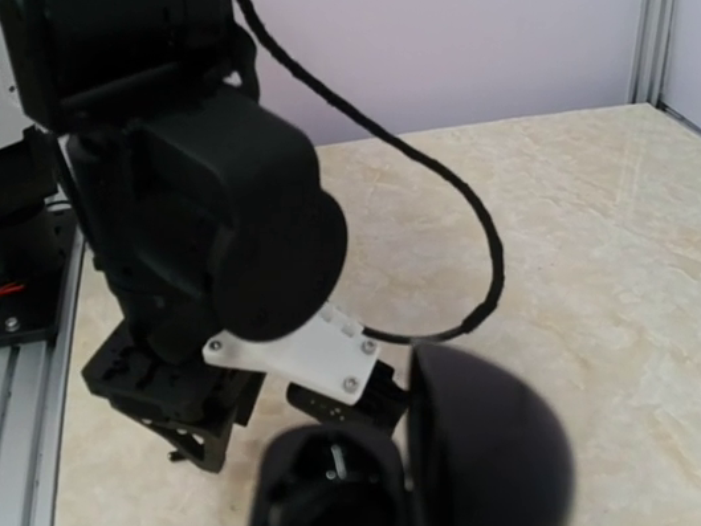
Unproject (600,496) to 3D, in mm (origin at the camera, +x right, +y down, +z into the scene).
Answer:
(146, 135, 371)

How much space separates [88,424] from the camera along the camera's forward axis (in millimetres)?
429

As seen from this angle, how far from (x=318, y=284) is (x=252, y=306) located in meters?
0.03

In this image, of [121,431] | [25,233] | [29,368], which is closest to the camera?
[121,431]

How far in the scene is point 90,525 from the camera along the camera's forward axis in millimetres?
364

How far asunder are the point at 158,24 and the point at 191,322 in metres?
0.13

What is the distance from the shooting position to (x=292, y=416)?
43.4 centimetres

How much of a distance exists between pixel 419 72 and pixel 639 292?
41.1 centimetres

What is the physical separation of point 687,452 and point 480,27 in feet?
1.89

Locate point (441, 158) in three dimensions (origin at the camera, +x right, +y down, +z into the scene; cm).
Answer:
(10.0, -11.4, 73.2)

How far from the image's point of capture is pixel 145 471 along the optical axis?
398mm

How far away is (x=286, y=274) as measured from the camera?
0.22 m

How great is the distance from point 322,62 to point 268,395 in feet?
1.50

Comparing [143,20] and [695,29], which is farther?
[695,29]

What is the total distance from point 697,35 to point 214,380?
2.545 ft

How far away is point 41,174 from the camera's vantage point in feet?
1.67

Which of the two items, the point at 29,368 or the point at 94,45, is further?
the point at 29,368

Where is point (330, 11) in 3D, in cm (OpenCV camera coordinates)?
(-2.1, -28.6, 74.0)

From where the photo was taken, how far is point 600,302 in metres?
0.52

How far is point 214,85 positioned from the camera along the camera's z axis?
9.38 inches

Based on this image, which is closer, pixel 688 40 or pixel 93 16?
pixel 93 16

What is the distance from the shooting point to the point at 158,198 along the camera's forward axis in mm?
224

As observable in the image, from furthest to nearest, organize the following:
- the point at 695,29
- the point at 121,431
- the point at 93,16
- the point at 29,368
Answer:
the point at 695,29 → the point at 29,368 → the point at 121,431 → the point at 93,16
